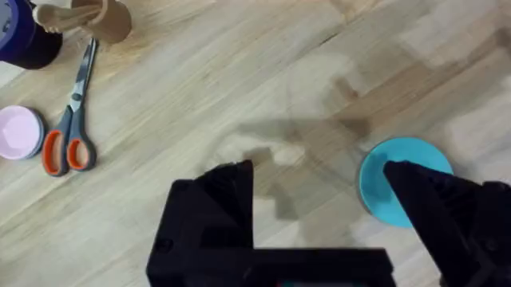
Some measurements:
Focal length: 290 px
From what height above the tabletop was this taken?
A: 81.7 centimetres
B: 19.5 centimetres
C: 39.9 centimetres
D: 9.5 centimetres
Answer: C: 39.9 centimetres
